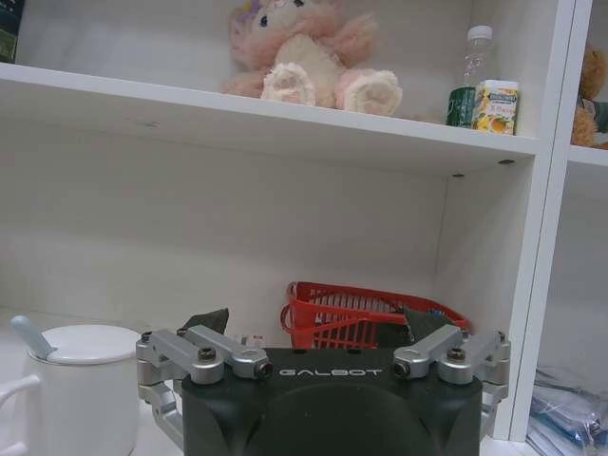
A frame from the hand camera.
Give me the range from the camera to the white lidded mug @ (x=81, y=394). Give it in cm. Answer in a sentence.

The white lidded mug @ (x=81, y=394) has a depth from the camera of 27.3cm.

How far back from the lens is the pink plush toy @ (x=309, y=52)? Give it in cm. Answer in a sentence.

From where the picture was taken, the pink plush toy @ (x=309, y=52) is about 53.5cm away.

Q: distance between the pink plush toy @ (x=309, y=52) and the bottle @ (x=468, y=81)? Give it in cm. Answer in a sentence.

The estimated distance from the bottle @ (x=468, y=81) to the pink plush toy @ (x=309, y=52) is 22.7cm.

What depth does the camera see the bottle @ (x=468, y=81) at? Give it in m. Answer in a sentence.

The bottle @ (x=468, y=81) lies at roughly 0.508m from the camera.

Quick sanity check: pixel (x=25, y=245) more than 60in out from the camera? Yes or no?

No

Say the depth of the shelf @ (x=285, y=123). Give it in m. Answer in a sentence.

The shelf @ (x=285, y=123) lies at roughly 0.427m from the camera.

